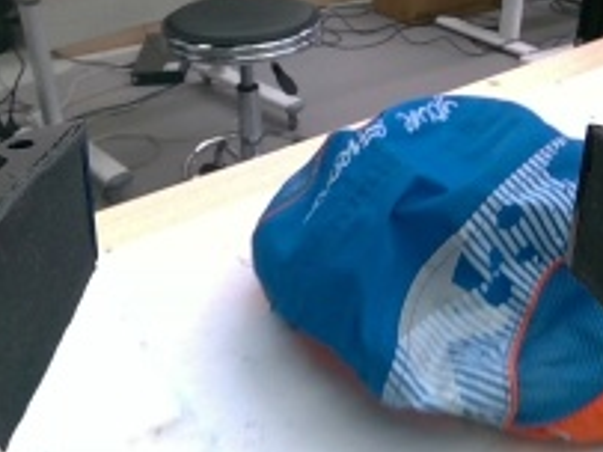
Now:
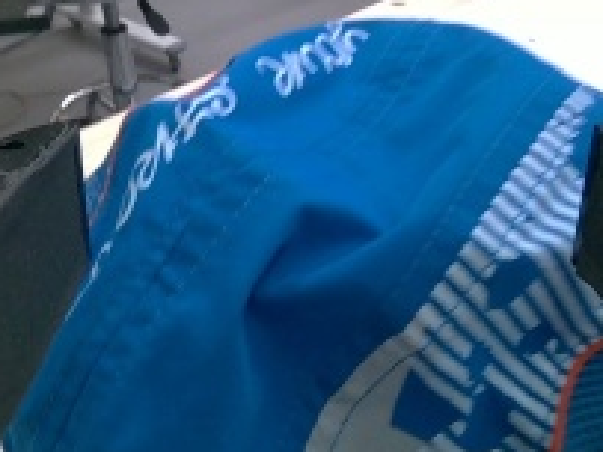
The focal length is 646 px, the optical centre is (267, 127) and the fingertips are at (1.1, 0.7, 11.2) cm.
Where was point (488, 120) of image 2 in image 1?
[506, 153]
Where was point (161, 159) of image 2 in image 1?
[352, 154]
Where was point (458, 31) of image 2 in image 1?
[509, 106]
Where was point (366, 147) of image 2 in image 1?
[450, 157]
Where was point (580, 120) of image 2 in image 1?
[556, 153]
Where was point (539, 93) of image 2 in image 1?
[537, 137]
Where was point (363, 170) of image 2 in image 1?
[444, 168]
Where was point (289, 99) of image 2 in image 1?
[412, 134]
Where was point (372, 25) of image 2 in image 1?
[461, 99]
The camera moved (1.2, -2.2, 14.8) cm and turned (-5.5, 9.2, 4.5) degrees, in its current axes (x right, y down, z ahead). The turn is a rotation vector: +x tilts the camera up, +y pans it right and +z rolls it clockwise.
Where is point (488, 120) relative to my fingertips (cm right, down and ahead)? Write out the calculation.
Match in image 1: (506, 153)
Lens distortion: small
Corrected for the turn = (506, 153) rotated by (5.5, -9.2, -4.5) degrees = (393, 77)
Disparity in x = 393 - 488 = -95 px
Pixels from centre = 393 - 267 = 126 px
Depth = (focal length × move right - pixels from centre × move ahead) / disparity = (646 × 1.2 - 126 × 14.8) / (-95) = (775.2 - 1864.8) / (-95) = -1089.6 / (-95) = 11.5 cm
Right of the camera = (x - centre x) × depth / focal length = (488 - 267) × 11.5 / 646 = 3.9 cm
Down from the camera = (y - centre y) × depth / focal length = (120 - 127) × 11.5 / 646 = -0.1 cm
Offset = (right, down, depth) - fingertips = (3.9, -0.1, 11.5) - (1.1, 0.7, 11.2) = (2.8, -0.8, 0.3) cm
Would closing now pinch that exact spot? maybe
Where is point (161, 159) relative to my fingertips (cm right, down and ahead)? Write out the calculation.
Match in image 1: (352, 154)
Lens distortion: small
Corrected for the turn = (352, 154) rotated by (5.5, -9.2, -4.5) degrees = (247, 89)
Disparity in x = 247 - 161 = 86 px
Pixels from centre = 247 - 267 = -20 px
Depth = (focal length × move right - pixels from centre × move ahead) / disparity = (646 × 1.2 - (-20) × 14.8) / 86 = (775.2 - (-296)) / 86 = 1071.2 / 86 = 12.5 cm
Right of the camera = (x - centre x) × depth / focal length = (161 - 267) × 12.5 / 646 = -2.1 cm
Down from the camera = (y - centre y) × depth / focal length = (159 - 127) × 12.5 / 646 = 0.6 cm
Offset = (right, down, depth) - fingertips = (-2.1, 0.6, 12.5) - (1.1, 0.7, 11.2) = (-3.2, -0.1, 1.3) cm
Would closing now pinch that exact spot? maybe
